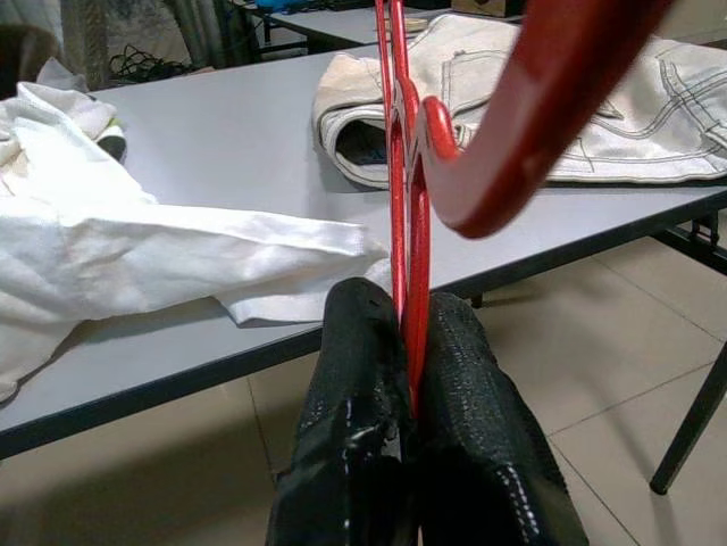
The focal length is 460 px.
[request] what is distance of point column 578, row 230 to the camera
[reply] 0.271 metres
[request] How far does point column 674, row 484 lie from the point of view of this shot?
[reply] 0.840 metres
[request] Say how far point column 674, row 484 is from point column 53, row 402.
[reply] 1.020 metres
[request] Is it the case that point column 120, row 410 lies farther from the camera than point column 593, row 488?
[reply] No
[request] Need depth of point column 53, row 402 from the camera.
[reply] 0.188 metres
